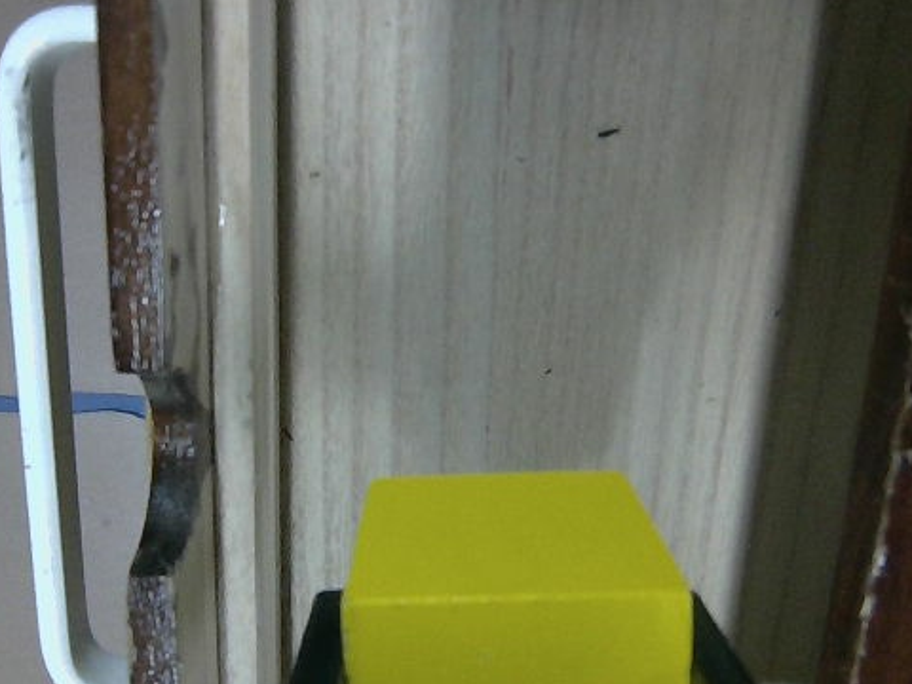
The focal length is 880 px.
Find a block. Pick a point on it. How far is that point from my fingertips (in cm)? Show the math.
Where the fingertips would meet: at (504, 638), depth ≈ 16.0 cm
Block: at (517, 605), depth ≈ 12.3 cm
Forward = object depth - fingertip depth = 12.3 - 16.0 = -3.7 cm
Right of the fingertips ≈ -0.1 cm
Down from the fingertips ≈ -1.8 cm
Distance = √(forward² + right² + down²) = √((-3.7)² + (-0.1)² + (-1.8)²) = 4.1 cm
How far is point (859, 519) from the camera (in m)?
0.157
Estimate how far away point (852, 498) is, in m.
0.160
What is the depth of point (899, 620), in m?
0.156
